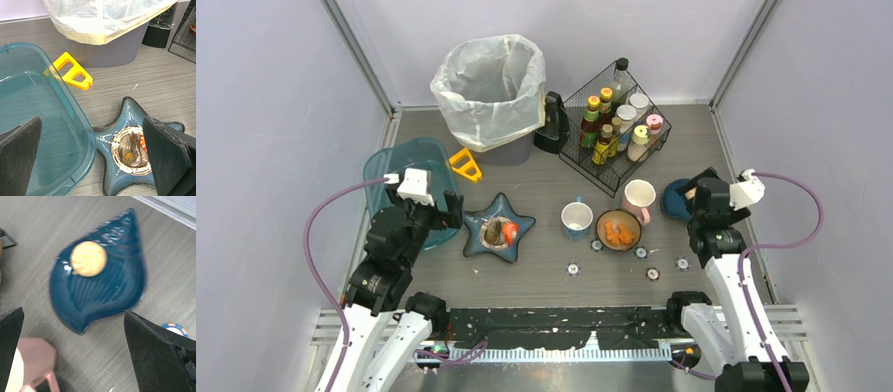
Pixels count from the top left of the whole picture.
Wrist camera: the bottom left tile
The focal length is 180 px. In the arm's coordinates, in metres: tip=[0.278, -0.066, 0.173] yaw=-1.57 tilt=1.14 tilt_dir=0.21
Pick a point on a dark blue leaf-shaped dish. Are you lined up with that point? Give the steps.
Dark blue leaf-shaped dish: pixel (98, 292)
Going straight down, the gripper lands at: (114, 323)
Gap right in the picture: about -0.021 m
Gap up in the picture: about 0.051 m
Picture right, in the arm's axes = (cos(yaw), sin(yaw)) = (cos(-1.57), sin(-1.57)) = (0.001, -1.000)
Picture up, in the arm's axes = (-sin(yaw), cos(yaw)) = (1.000, 0.001)
Move = gap right * picture right + gap up * picture up = -0.021 * (0.001, -1.000) + 0.051 * (1.000, 0.001) = (0.051, 0.021) m
New position = tip + move = (0.278, -0.066) + (0.051, 0.021) = (0.329, -0.045) m
Distance to move = sqrt(0.051^2 + 0.021^2) = 0.055 m
Lined up (within 0.02 m)? 0.055 >= 0.02, so no
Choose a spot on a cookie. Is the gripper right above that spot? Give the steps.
Cookie: pixel (89, 258)
Going straight down, the gripper lands at: (114, 323)
Gap right in the picture: about -0.025 m
Gap up in the picture: about 0.100 m
Picture right, in the arm's axes = (cos(yaw), sin(yaw)) = (cos(-1.57), sin(-1.57)) = (0.001, -1.000)
Picture up, in the arm's axes = (-sin(yaw), cos(yaw)) = (1.000, 0.001)
Move = gap right * picture right + gap up * picture up = -0.025 * (0.001, -1.000) + 0.100 * (1.000, 0.001) = (0.100, 0.025) m
New position = tip + move = (0.278, -0.066) + (0.100, 0.025) = (0.378, -0.041) m
Distance to move = sqrt(0.100^2 + 0.025^2) = 0.103 m
Lined up (within 0.02 m)? 0.103 >= 0.02, so no
